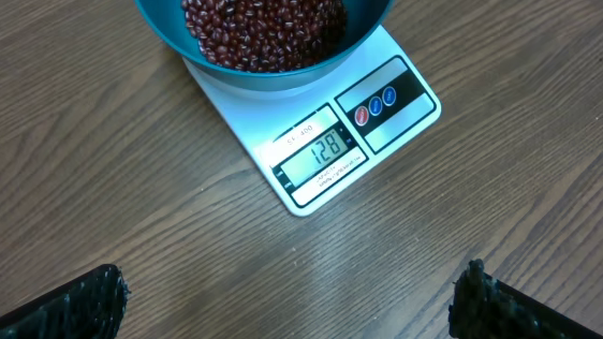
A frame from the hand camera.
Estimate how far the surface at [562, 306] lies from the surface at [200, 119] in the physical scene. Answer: Roughly 326 mm
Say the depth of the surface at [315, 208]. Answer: Roughly 267 mm
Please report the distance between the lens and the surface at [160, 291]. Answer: Roughly 265 mm
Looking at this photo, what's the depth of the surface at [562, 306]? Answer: Roughly 275 mm
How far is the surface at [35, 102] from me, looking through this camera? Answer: Roughly 288 mm
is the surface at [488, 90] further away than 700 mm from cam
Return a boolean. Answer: False
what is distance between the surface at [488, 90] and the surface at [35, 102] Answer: Roughly 391 mm
